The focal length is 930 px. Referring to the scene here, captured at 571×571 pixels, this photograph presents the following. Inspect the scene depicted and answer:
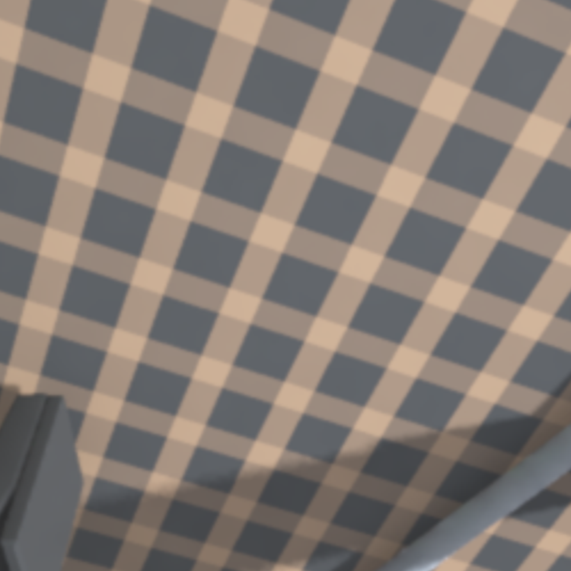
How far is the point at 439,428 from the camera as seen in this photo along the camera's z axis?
13.5 centimetres

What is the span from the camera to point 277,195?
115mm

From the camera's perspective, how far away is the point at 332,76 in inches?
4.17

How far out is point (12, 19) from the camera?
0.342 ft
